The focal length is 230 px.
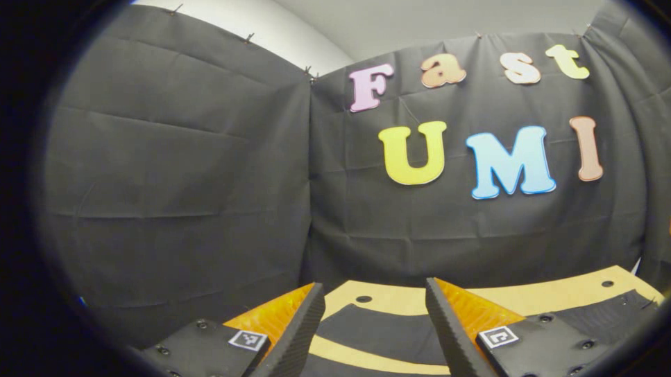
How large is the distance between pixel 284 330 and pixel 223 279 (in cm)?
98.8

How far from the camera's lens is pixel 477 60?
66.2 centimetres

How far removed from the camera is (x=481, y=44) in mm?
632

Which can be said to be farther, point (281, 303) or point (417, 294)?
point (417, 294)

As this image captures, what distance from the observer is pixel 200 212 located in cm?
79.5

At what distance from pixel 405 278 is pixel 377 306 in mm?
300

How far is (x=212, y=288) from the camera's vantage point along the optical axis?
2.583 feet

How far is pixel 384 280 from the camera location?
91.8 centimetres

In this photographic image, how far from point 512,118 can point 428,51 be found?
1.804 feet

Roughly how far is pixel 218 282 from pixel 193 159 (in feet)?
1.979

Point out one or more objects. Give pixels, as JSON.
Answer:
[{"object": "yellow table", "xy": [548, 296]}]

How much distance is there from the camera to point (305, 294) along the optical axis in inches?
4.69

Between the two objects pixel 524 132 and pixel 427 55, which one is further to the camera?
pixel 427 55

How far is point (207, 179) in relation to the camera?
2.710ft

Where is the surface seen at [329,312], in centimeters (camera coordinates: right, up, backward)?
(-3.3, -44.7, -60.4)

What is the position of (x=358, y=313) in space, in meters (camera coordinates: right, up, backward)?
(0.054, -0.440, -0.583)

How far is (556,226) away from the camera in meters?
0.485

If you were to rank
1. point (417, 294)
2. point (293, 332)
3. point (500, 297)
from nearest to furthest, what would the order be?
point (293, 332)
point (500, 297)
point (417, 294)
